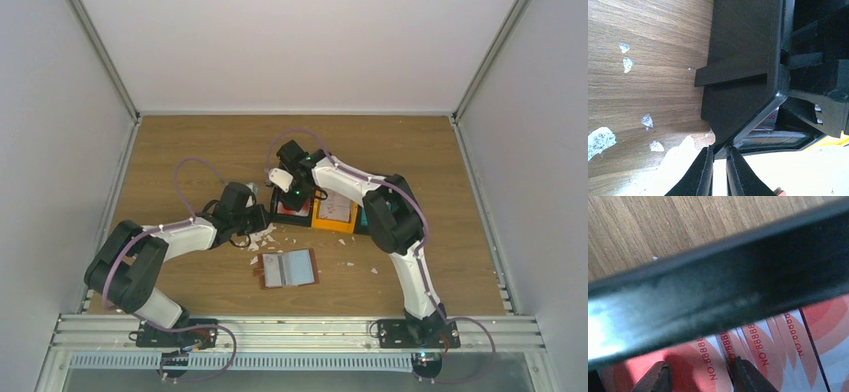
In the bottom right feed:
depth diff pixel (672, 371) - pixel (757, 374)	2.9 cm
pixel (614, 233) depth	10.0 cm
pixel (710, 227) z distance from camera	10.1 cm
pixel (777, 326) distance to camera	10.8 cm
pixel (651, 374) depth from viewpoint	7.8 cm
pixel (695, 213) distance from lens	10.0 cm
